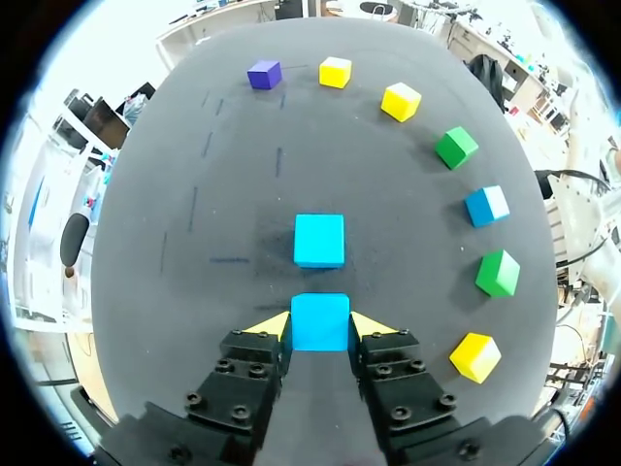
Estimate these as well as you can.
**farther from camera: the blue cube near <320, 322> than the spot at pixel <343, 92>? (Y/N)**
N.

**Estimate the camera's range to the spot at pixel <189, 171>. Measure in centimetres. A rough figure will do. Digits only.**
17

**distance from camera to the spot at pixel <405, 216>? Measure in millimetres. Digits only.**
158

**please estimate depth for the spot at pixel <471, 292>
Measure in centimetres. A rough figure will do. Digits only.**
14

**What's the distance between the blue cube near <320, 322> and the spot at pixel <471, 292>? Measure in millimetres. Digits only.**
139

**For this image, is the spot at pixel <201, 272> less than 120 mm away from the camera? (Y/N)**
N.

